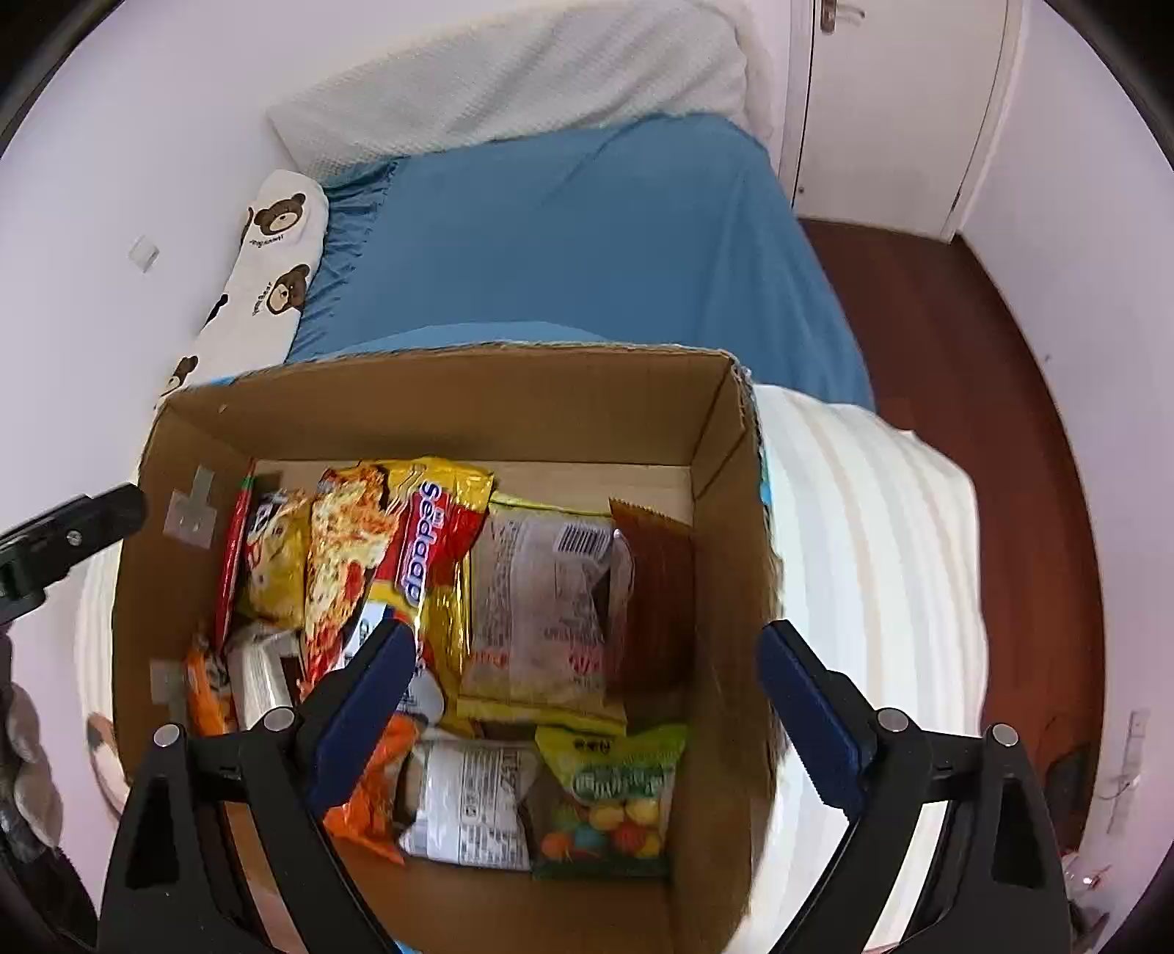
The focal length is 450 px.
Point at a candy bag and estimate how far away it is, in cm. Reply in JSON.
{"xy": [605, 816], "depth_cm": 17.3}
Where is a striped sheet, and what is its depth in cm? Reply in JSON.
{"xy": [874, 518], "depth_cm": 24.4}
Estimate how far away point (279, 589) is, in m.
0.217
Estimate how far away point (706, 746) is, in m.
0.169
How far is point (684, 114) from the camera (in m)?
0.949
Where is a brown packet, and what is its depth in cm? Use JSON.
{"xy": [650, 604], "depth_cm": 19.2}
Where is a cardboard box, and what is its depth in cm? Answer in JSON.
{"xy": [654, 425], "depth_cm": 20.9}
